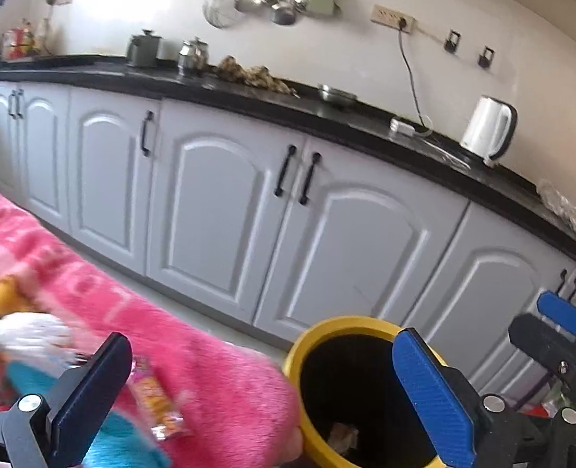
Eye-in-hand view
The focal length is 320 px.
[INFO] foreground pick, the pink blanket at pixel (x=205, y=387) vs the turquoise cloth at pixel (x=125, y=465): turquoise cloth
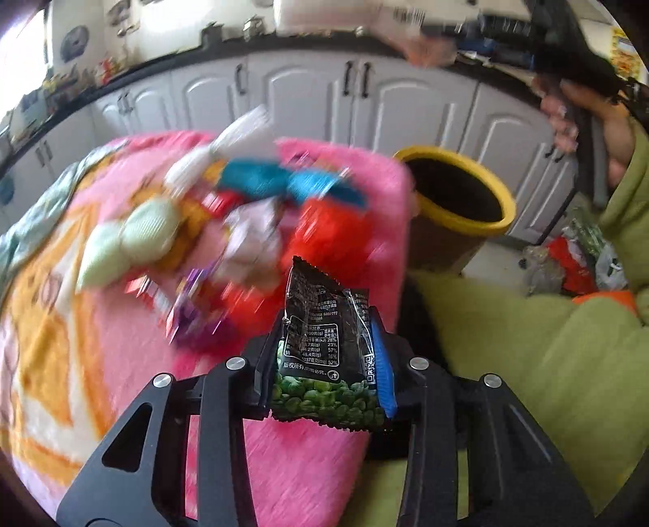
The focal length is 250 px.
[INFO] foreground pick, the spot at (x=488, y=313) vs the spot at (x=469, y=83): spot at (x=488, y=313)
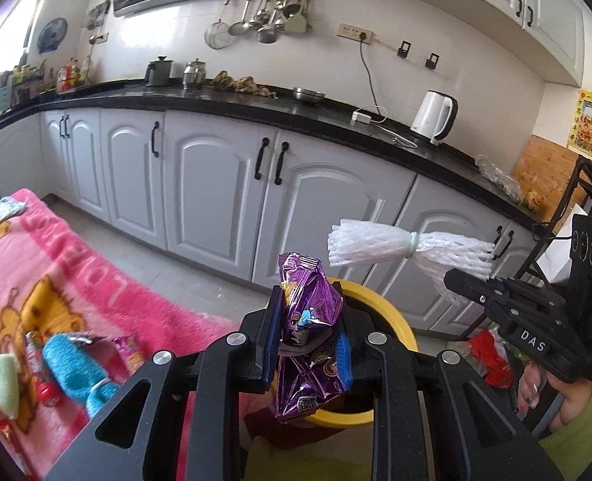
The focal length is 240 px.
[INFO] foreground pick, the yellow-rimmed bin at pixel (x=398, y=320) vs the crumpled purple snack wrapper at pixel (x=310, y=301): crumpled purple snack wrapper
